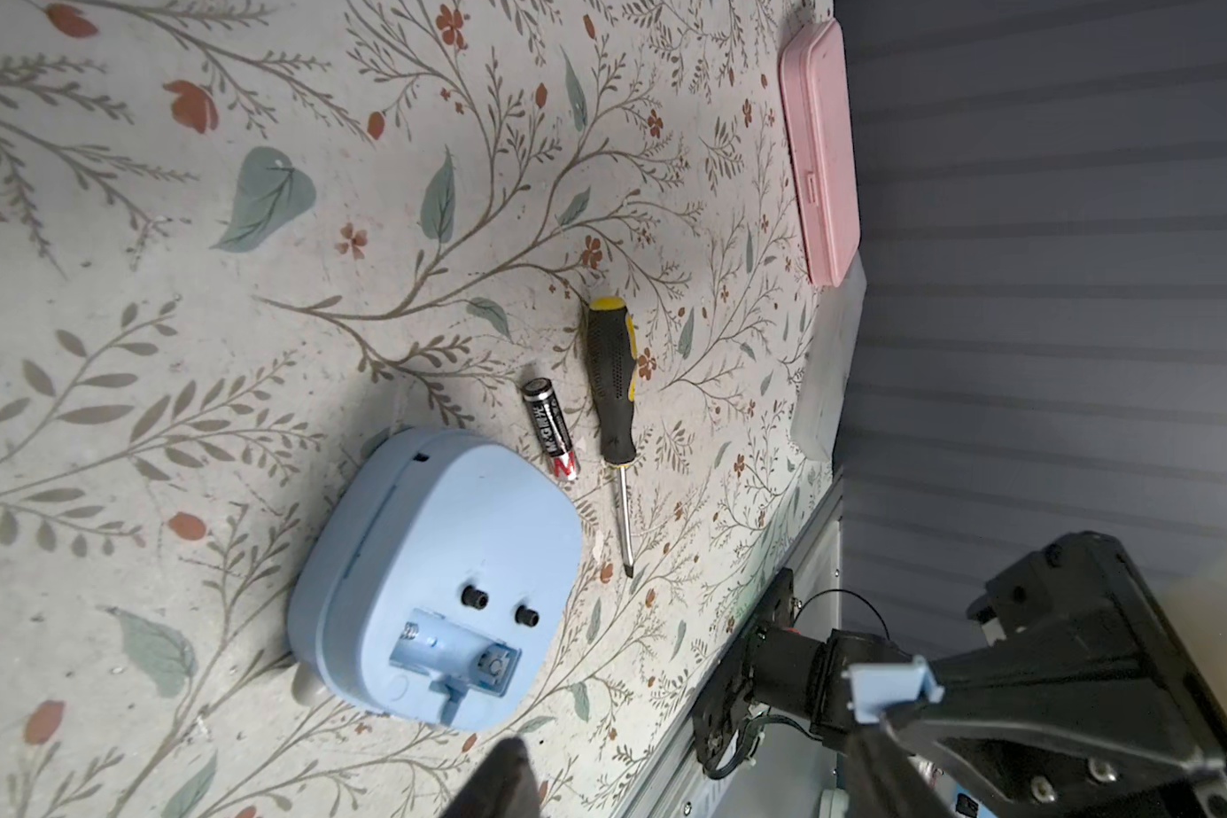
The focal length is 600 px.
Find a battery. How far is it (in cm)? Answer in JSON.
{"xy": [551, 431], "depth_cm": 27.0}
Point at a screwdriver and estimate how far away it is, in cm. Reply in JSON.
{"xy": [610, 385], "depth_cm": 29.4}
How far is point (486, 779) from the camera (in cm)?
8.2
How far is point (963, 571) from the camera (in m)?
0.75
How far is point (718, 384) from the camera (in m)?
0.43
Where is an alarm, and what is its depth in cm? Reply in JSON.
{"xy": [436, 577], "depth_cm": 18.8}
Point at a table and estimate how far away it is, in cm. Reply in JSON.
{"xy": [112, 411], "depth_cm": 14.6}
